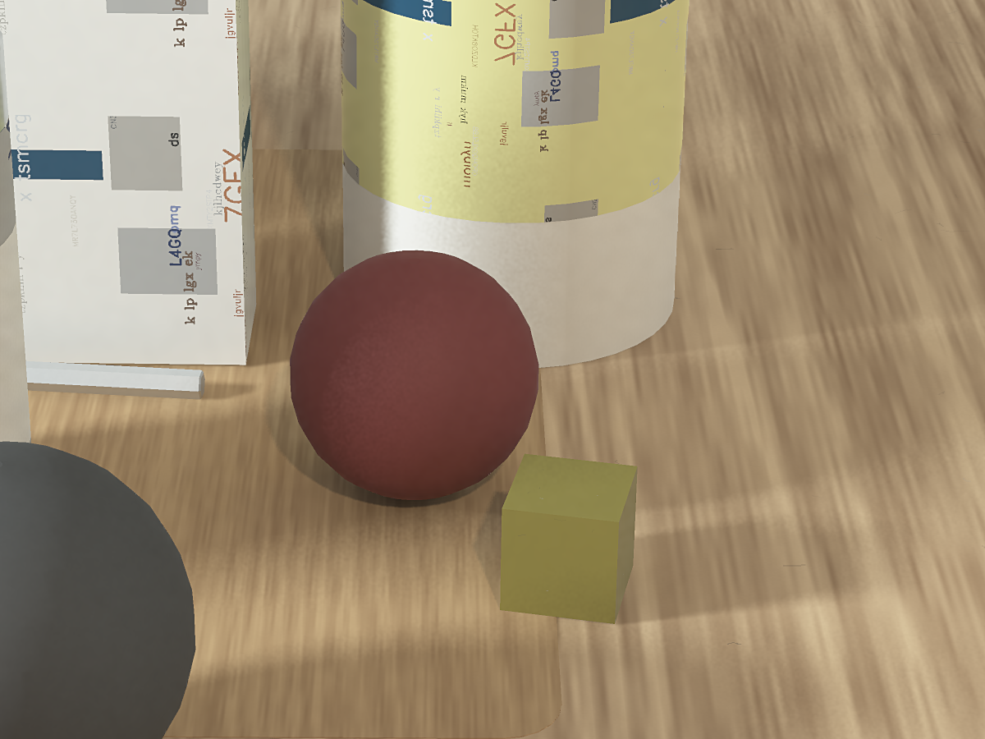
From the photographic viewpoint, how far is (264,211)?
0.778 m

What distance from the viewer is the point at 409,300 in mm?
602

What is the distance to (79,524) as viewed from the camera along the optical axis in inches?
19.27

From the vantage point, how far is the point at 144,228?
2.208 ft

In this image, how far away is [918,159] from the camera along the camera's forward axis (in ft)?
2.694

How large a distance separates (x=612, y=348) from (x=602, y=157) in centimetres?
5.4

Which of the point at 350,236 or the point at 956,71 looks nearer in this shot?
the point at 350,236

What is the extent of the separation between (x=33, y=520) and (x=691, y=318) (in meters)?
0.273

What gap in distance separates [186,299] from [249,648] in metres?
0.134

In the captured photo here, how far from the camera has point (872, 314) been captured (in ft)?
2.375

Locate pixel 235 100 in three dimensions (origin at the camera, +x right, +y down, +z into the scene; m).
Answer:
(-0.062, -0.064, 0.658)

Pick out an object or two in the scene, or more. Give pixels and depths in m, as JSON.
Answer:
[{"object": "ball", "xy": [414, 374], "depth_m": 0.597}]

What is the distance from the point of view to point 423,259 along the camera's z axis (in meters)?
0.613

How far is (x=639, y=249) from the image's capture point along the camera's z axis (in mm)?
692

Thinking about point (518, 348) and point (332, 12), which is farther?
point (332, 12)

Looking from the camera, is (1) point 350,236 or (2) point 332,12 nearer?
(1) point 350,236

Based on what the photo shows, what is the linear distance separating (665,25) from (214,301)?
0.428 feet

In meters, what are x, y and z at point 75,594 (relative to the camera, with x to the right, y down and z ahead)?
(-0.073, 0.040, 0.482)
